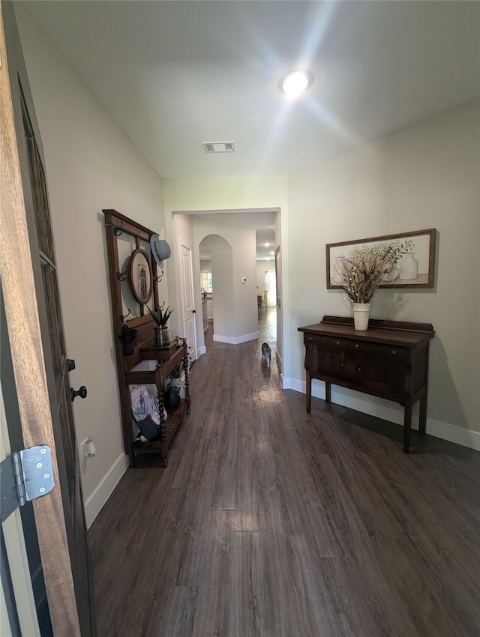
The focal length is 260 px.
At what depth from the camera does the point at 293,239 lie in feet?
10.5

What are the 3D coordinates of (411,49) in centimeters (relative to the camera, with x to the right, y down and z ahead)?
(98, -154, 148)

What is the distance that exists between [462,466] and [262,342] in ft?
14.0

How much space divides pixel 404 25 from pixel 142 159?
7.03 ft

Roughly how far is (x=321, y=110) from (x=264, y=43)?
742 mm

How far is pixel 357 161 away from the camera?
8.43 ft

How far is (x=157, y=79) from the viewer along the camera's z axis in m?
1.63

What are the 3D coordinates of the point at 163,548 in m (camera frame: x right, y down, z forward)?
(-0.41, 1.23, 1.38)

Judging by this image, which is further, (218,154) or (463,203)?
(218,154)

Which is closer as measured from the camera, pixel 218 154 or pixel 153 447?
pixel 153 447

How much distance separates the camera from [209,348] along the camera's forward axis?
5695 millimetres

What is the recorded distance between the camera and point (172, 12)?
48.9 inches

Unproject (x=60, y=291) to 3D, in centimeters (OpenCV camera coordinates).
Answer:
(-91, -14, 132)

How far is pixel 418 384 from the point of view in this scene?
7.17ft

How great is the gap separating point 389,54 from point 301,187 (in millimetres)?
1525

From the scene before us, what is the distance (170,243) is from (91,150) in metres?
1.50

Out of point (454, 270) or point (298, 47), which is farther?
point (454, 270)

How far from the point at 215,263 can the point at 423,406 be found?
15.7ft

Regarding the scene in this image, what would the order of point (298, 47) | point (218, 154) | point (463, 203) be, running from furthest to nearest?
point (218, 154) → point (463, 203) → point (298, 47)

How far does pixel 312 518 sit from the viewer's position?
60.1 inches

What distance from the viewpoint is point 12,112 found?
18.5 inches

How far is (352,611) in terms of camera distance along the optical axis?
110cm

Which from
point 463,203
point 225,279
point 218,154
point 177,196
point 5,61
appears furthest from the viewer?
point 225,279
